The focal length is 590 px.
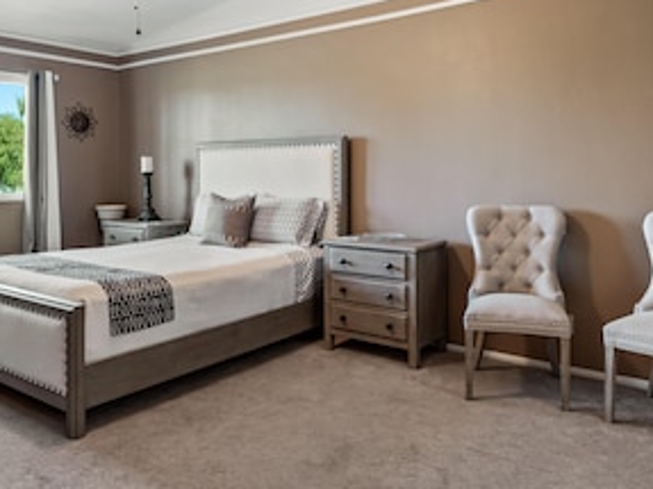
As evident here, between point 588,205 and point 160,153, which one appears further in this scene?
point 160,153

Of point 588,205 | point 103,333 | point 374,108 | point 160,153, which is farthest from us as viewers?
point 160,153

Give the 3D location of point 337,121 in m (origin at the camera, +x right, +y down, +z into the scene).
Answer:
(0.09, -1.01, 4.69)

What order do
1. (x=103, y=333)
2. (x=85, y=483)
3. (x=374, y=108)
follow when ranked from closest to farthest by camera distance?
(x=85, y=483)
(x=103, y=333)
(x=374, y=108)

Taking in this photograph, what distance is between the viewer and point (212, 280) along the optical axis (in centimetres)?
358

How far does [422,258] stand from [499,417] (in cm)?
112

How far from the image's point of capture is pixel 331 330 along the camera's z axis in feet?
14.0

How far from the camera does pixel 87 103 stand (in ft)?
20.1

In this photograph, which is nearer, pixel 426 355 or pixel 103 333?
pixel 103 333

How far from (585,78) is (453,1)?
3.51ft

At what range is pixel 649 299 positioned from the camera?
321 centimetres

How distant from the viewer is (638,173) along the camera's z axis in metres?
3.43

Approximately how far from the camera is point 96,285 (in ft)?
9.95

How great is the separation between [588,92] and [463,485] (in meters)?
2.39

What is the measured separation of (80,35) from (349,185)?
3.30 meters

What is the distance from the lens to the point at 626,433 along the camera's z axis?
298 cm

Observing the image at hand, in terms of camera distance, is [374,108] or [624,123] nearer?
[624,123]

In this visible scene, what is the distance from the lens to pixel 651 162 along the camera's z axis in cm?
338

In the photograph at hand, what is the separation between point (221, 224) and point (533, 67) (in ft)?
8.42

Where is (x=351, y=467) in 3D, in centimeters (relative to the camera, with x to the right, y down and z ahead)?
(10, 92, 264)

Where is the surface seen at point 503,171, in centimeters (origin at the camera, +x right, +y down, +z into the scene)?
(117, -50, 390)

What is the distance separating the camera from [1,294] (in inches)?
126

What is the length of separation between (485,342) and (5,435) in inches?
114
